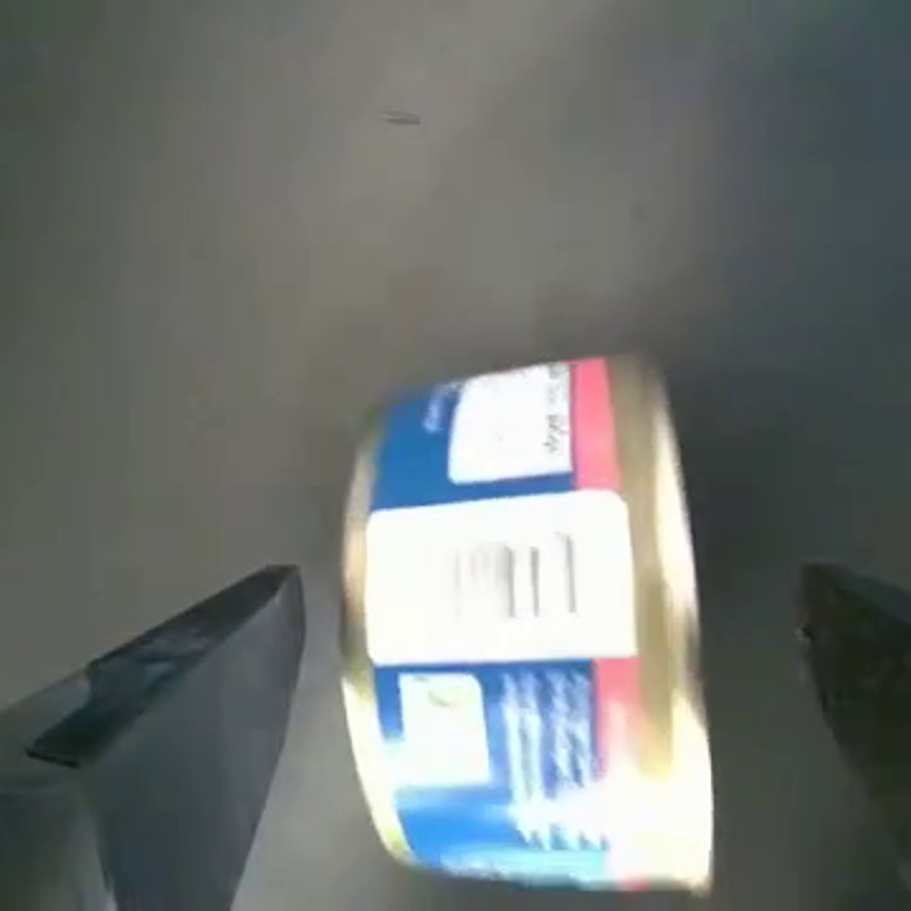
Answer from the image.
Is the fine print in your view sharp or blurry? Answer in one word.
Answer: Blurry
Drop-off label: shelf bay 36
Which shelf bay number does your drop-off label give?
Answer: The label gives shelf bay 36.
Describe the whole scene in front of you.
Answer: A small can with gold-toned metal ends lies on its side on a plain grey surface, with a barcode on a white panel of its colourful label facing up. My dark gripper fingers are open on either side of it. Bright glare covers the lower part of the can, and the rest of the surface is mostly bare.
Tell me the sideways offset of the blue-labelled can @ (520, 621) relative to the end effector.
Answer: Compared with the fingertips, the blue-labelled can @ (520, 621) sits off to the side by 0.2 inches to the left.
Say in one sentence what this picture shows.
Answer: A short metal can with a blue, white and pink label lies on its side on a grey surface between two dark gripper fingers.
